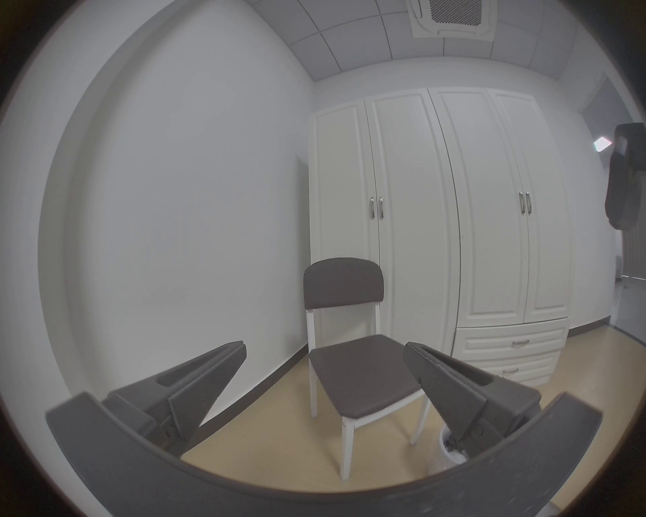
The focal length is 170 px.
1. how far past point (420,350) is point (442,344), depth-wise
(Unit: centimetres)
roughly 65 cm
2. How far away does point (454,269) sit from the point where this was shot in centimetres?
roughly 70 cm
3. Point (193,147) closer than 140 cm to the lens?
yep
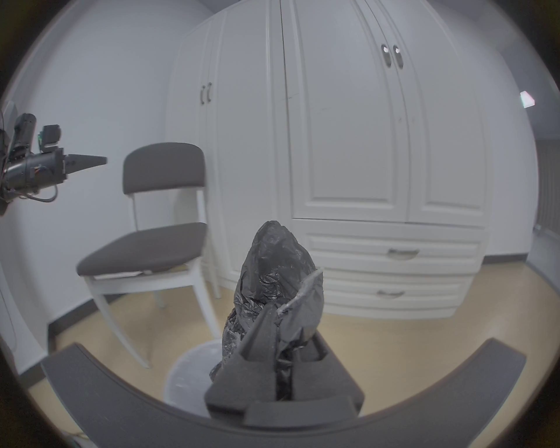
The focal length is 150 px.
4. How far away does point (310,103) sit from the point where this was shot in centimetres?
roughly 42 cm
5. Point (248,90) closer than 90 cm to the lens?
yep
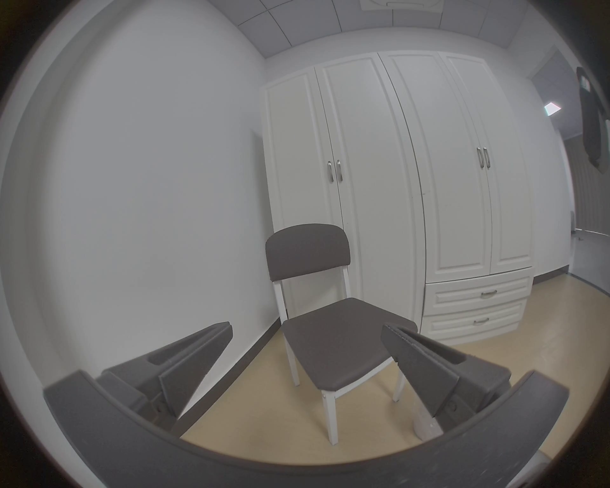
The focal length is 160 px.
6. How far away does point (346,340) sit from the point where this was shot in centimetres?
roughly 46 cm
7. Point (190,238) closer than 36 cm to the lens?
nope
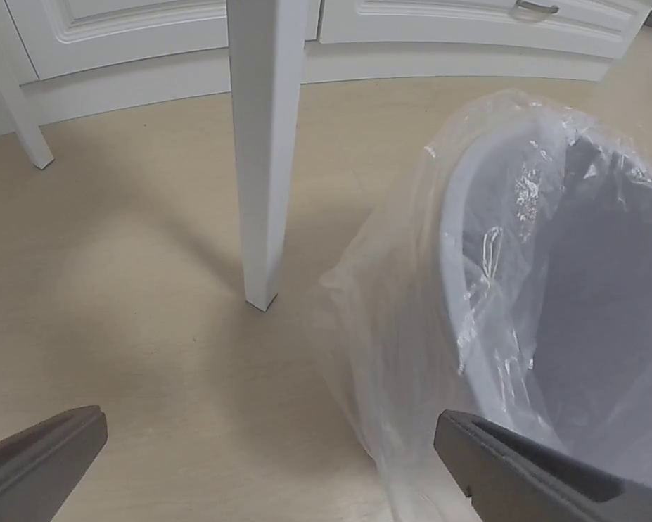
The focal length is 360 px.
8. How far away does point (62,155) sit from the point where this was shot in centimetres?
roughly 42 cm
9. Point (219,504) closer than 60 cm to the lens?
yep
